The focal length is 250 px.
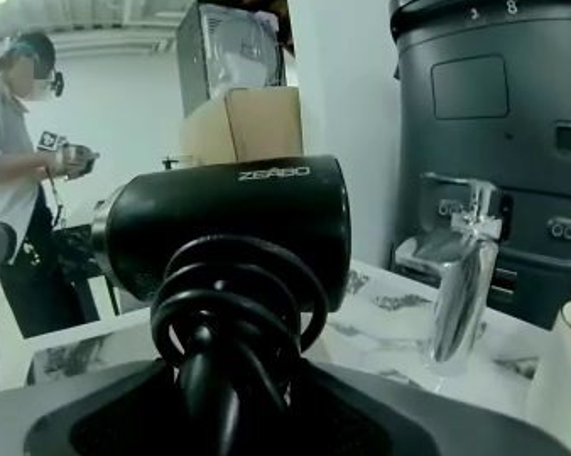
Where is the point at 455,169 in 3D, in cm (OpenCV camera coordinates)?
(36.6, -12.2, 51.0)

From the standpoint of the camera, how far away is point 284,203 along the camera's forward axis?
0.10 meters

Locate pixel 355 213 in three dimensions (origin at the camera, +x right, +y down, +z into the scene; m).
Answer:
(0.223, -0.045, 0.815)

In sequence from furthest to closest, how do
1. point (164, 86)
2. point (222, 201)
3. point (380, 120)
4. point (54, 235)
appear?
point (164, 86), point (380, 120), point (54, 235), point (222, 201)

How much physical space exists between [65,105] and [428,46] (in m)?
3.13

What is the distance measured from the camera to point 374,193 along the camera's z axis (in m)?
0.85

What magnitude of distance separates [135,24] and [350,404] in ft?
10.02

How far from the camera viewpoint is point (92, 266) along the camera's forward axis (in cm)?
55.3

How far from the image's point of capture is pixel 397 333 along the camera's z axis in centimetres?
28.1

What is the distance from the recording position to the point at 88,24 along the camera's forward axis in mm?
1766

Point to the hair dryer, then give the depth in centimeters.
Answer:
(233, 225), 10.3 centimeters

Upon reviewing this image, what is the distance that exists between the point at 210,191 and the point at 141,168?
10.001ft

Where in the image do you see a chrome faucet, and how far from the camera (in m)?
[462, 276], 0.196 m

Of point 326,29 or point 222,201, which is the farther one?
point 326,29

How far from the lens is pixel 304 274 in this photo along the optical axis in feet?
0.33

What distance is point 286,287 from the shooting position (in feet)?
0.32

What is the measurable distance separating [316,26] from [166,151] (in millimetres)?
2638

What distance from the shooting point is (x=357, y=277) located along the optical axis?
35.8cm

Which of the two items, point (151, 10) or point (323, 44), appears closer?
point (323, 44)
